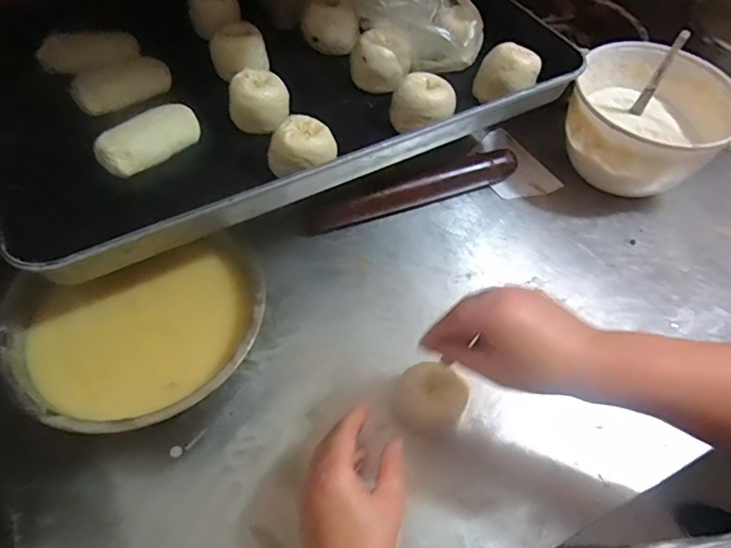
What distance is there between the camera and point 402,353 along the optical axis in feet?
1.696

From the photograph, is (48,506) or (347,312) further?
(347,312)

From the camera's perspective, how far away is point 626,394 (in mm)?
340

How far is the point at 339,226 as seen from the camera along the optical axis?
605 millimetres

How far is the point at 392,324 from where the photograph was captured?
538 millimetres

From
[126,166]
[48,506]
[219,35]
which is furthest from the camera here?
[219,35]

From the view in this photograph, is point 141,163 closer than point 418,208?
Yes

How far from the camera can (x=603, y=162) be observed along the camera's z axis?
602mm

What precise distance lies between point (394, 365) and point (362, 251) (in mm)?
143

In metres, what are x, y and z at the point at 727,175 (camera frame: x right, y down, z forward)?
(0.488, -0.133, 0.696)

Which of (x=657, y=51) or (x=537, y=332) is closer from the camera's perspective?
(x=537, y=332)

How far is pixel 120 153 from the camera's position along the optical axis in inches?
19.19

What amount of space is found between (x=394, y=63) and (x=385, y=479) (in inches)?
16.80

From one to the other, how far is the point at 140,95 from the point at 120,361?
28.9cm

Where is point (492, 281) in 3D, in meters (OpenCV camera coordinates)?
(0.142, 0.009, 0.578)

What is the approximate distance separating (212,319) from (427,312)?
0.720ft

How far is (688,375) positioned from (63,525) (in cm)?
48.2

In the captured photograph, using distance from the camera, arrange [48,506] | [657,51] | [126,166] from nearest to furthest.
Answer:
[48,506]
[126,166]
[657,51]

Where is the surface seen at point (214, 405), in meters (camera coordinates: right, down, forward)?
(-0.143, 0.124, 0.487)

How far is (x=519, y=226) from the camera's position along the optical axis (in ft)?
2.047

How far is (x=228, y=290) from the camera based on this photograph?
1.649 feet

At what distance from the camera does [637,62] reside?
66.5cm

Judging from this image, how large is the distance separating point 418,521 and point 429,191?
0.370 metres
